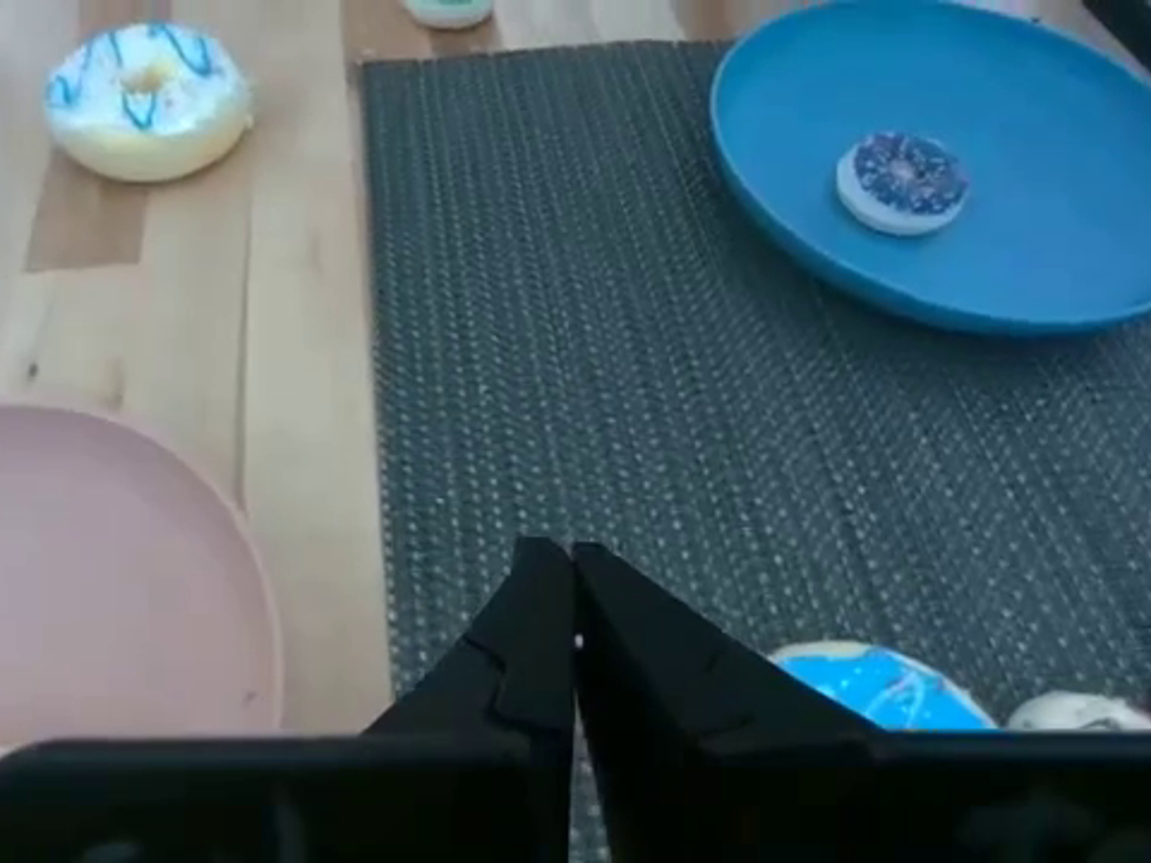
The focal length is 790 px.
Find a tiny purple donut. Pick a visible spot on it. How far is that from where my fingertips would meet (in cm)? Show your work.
Where the fingertips would meet: pixel (568, 574), depth ≈ 10.9 cm
Tiny purple donut: pixel (902, 178), depth ≈ 31.8 cm
Ahead = object depth - fingertip depth = 31.8 - 10.9 = 20.9 cm
Right of the fingertips ≈ 15.7 cm
Down from the fingertips ≈ -12.5 cm
Total distance = √(ahead² + right² + down²) = √(20.9² + 15.7² + (-12.5)²) = 29.0 cm
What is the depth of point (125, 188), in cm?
33.4
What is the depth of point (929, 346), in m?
0.297
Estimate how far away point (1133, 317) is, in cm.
27.1
